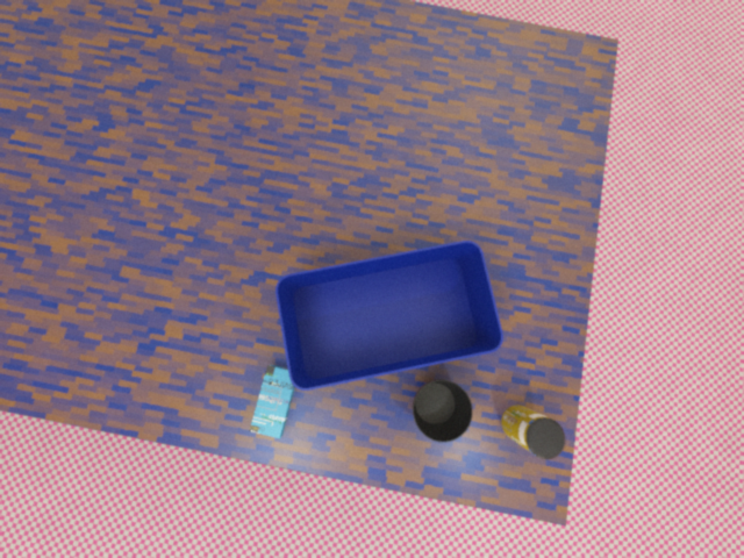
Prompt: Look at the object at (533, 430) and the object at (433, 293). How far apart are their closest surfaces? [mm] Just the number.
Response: 133

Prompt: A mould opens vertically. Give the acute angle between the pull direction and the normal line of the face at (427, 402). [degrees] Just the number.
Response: 0

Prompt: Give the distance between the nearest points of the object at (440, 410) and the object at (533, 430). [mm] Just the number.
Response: 80

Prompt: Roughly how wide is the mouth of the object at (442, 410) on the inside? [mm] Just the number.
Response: 103

